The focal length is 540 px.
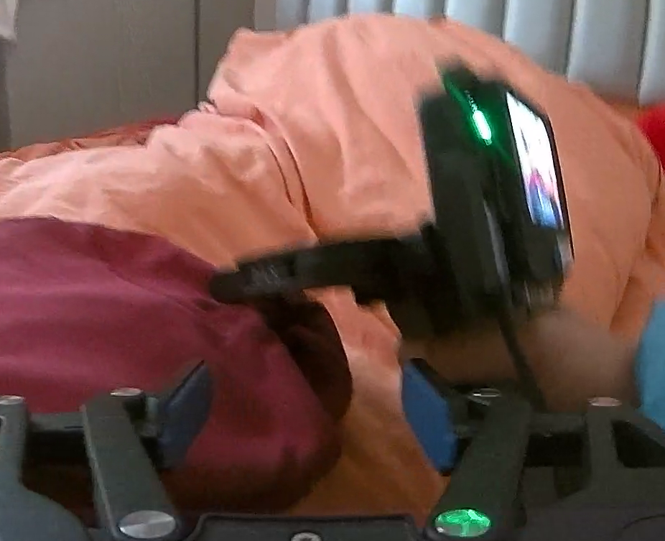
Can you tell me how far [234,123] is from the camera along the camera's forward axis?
0.653 m

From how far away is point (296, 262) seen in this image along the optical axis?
0.191m

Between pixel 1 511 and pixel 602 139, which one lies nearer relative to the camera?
pixel 1 511

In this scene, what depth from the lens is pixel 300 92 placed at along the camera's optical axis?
28.58 inches

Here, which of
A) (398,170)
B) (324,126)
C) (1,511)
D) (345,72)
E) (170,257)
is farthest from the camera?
(345,72)

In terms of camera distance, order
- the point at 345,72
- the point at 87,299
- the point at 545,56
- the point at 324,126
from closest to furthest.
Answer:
the point at 87,299 < the point at 324,126 < the point at 345,72 < the point at 545,56

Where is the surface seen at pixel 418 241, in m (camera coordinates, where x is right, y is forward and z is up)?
(0.030, 0.189, 0.010)

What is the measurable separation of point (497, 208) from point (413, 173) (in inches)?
15.49

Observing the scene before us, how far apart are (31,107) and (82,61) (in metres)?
0.239

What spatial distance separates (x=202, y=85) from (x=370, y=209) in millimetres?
1719

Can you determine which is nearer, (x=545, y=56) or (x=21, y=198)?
(x=21, y=198)

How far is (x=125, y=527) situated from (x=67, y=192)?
47.4cm

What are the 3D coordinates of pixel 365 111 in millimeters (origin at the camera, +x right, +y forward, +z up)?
(42, 643, 194)

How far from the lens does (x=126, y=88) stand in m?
1.773

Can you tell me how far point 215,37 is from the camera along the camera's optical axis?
194.2cm

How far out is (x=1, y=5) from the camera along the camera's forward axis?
50.51 inches

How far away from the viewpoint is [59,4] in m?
1.472

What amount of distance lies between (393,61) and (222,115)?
24.9 cm

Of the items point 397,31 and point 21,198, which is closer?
point 21,198

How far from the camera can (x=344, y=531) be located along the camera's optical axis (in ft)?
0.203

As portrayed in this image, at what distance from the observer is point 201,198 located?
45.3 cm

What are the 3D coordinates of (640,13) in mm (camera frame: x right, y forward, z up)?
(589, 816, 476)

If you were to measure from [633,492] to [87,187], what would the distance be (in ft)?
1.621
